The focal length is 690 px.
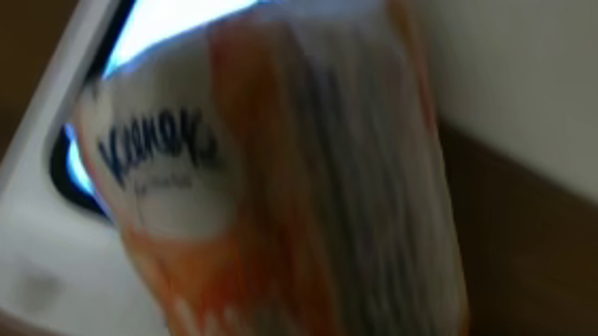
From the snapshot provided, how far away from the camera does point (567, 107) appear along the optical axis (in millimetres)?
275

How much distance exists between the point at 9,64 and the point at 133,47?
0.303 feet

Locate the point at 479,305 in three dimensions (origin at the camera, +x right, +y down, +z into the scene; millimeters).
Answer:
(77, 58, 289)

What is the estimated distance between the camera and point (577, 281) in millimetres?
308

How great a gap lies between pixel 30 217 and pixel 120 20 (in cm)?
5.7

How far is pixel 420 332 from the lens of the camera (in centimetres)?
8.4

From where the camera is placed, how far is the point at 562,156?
0.302 meters

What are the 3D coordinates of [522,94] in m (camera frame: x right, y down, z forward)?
(0.093, -0.030, 0.279)

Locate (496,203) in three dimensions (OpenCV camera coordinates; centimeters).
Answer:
(9.1, 1.6, 31.0)

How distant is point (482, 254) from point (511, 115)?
0.203ft

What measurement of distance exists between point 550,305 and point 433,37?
0.131 metres

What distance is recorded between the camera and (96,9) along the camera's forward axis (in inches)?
7.56

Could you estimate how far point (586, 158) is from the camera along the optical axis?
29.8 cm

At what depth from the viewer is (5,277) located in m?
0.183

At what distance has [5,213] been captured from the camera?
0.183 m

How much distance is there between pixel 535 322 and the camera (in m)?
0.294
